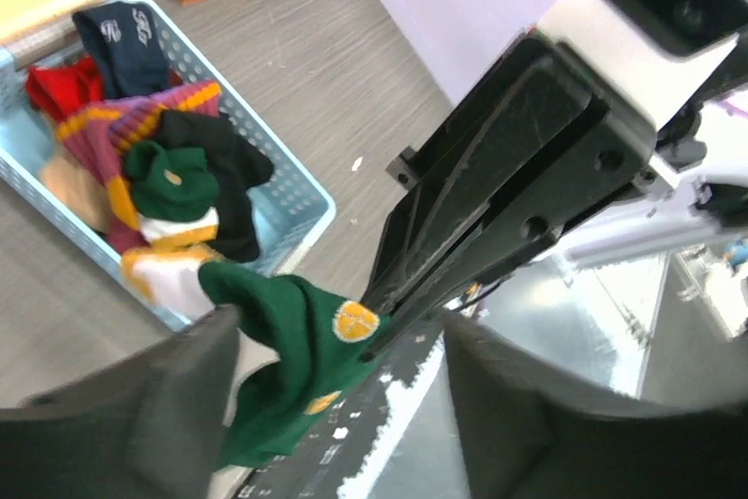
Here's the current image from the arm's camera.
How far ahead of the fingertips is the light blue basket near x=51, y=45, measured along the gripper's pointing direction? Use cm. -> 30.6
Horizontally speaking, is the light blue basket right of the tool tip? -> no
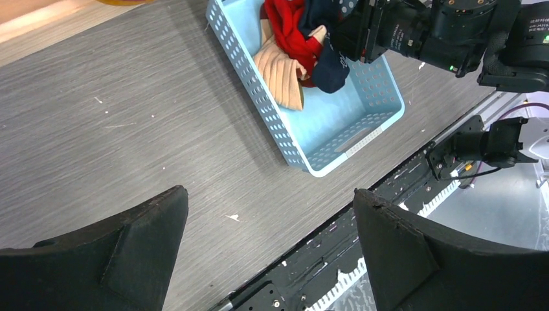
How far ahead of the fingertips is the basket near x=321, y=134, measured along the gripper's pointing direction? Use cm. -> 26.1
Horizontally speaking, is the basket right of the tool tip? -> yes
